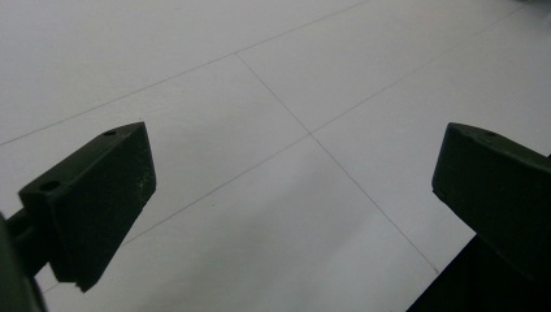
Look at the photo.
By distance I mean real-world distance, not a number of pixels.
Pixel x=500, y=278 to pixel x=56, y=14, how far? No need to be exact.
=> roughly 358 millimeters
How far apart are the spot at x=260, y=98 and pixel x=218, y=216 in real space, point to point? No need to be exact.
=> roughly 90 millimeters
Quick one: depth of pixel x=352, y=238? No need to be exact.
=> roughly 156 millimeters
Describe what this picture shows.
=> Two dark gripper fingers are held open over a bare, pale grey surface crossed by thin dark lines, with a black area at the lower right.
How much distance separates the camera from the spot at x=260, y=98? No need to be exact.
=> roughly 201 millimeters
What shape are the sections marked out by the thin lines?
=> Roughly rectangular, seen at an angle
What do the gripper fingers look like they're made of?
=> They look like dark, matte plastic or a similar hard material.
